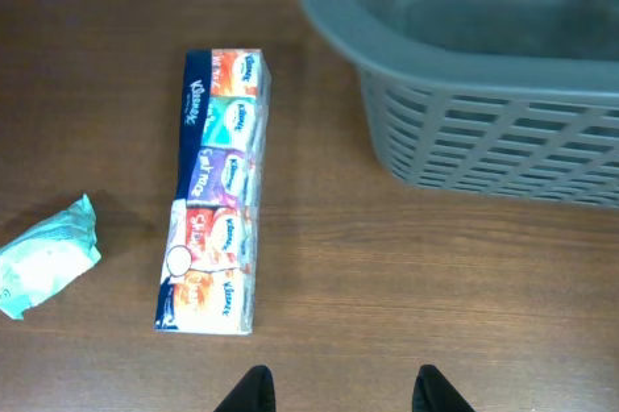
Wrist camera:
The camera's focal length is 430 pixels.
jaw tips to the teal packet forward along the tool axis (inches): 10
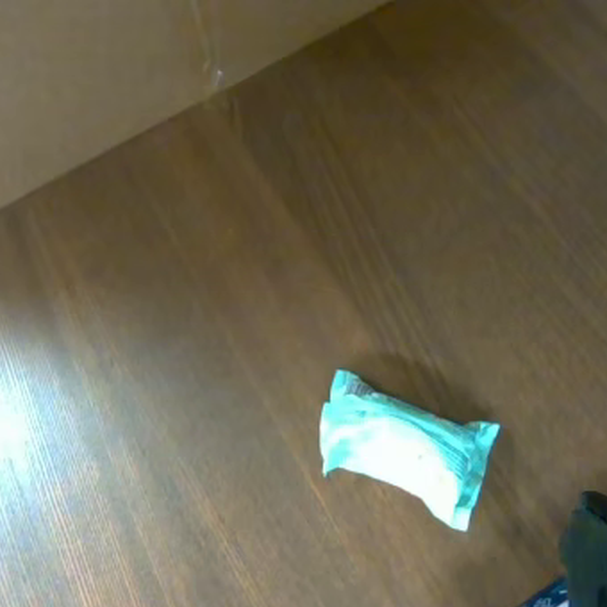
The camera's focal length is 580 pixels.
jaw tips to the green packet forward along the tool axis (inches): 10
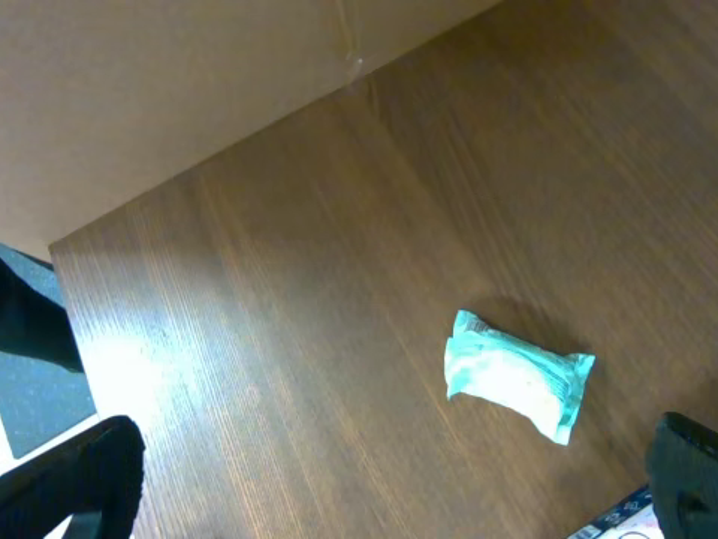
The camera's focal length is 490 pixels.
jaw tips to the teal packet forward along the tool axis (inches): 10
